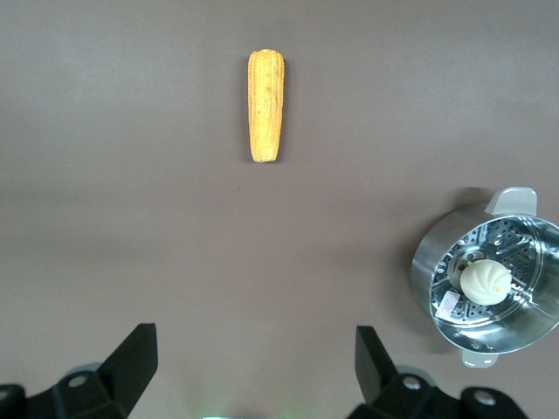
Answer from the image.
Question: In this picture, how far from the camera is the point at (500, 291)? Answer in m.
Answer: 0.556

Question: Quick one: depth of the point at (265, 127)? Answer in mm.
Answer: 484

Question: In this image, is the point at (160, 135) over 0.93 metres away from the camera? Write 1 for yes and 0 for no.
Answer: 0

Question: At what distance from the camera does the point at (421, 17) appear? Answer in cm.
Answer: 49.5

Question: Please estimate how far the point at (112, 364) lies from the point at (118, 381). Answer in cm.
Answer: 0.6

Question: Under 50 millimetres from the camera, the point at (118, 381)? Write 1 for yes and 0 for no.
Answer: 0

